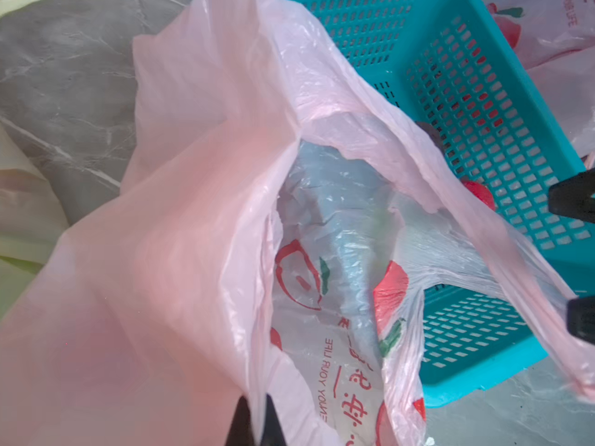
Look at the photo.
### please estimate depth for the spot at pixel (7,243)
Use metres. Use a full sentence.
The spot at pixel (7,243) is at a depth of 0.184 m.

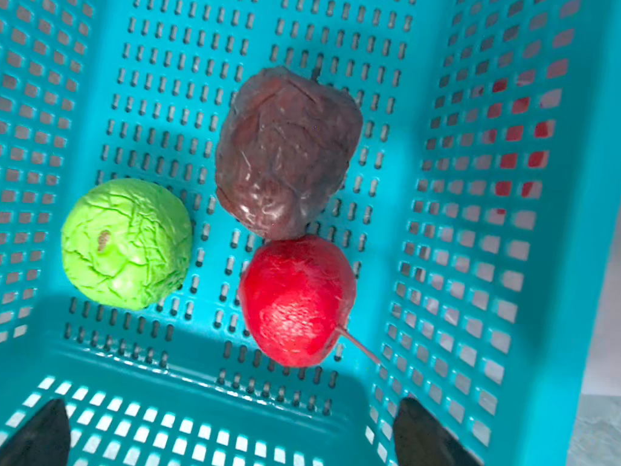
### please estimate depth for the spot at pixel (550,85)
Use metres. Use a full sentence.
The spot at pixel (550,85) is at a depth of 0.167 m.

